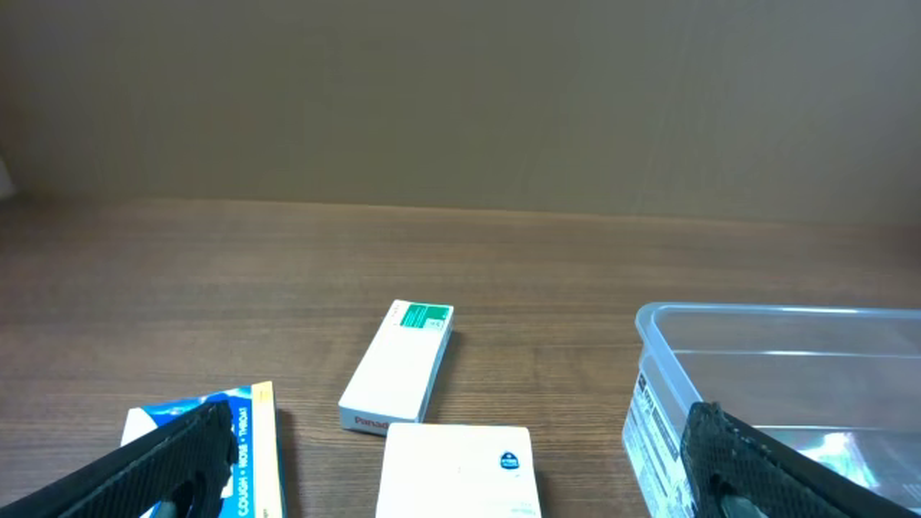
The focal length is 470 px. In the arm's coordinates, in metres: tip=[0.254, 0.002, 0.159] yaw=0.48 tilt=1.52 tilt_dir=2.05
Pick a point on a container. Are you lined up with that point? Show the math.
Container: at (808, 369)
Where the gripper would land if lowered vertically: below the image
Error right in the image ≈ 0.231 m
Error up in the image ≈ 0.160 m
Image right, in the arm's axes = (cos(yaw), sin(yaw)) = (cos(0.48), sin(0.48)) = (0.887, 0.462)
Image up, in the arm's axes = (-sin(yaw), cos(yaw)) = (-0.462, 0.887)
Move = error right × image right + error up × image up = 0.231 × (0.887, 0.462) + 0.160 × (-0.462, 0.887) = (0.131, 0.249) m
Goal = tip + move = (0.254, 0.002) + (0.131, 0.249) = (0.385, 0.251) m
Length of the move = √(0.131² + 0.249²) = 0.281 m
Lined up (within 0.02 m)? 0.281 ≥ 0.02, so no
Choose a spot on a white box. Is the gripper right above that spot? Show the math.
White box: at (389, 390)
Where the gripper would land if lowered vertically: below the image
Error right in the image ≈ -0.037 m
Error up in the image ≈ 0.154 m
Image right, in the arm's axes = (cos(yaw), sin(yaw)) = (cos(0.48), sin(0.48)) = (0.887, 0.462)
Image up, in the arm's axes = (-sin(yaw), cos(yaw)) = (-0.462, 0.887)
Move = error right × image right + error up × image up = -0.037 × (0.887, 0.462) + 0.154 × (-0.462, 0.887) = (-0.104, 0.120) m
Goal = tip + move = (0.254, 0.002) + (-0.104, 0.120) = (0.150, 0.122) m
Length of the move = √((-0.104)² + 0.120²) = 0.159 m
Lined up (within 0.02 m)? 0.159 ≥ 0.02, so no
